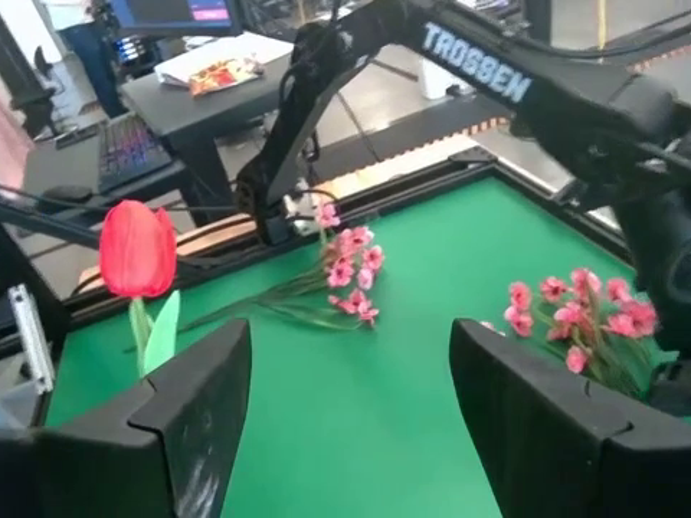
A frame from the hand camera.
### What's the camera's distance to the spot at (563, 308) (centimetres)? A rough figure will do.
50

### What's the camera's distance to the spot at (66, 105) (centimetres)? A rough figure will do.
435

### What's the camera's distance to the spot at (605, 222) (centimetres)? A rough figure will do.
61

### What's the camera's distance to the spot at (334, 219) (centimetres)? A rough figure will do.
66

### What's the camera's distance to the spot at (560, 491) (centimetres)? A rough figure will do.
7

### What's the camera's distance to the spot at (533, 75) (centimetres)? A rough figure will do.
34

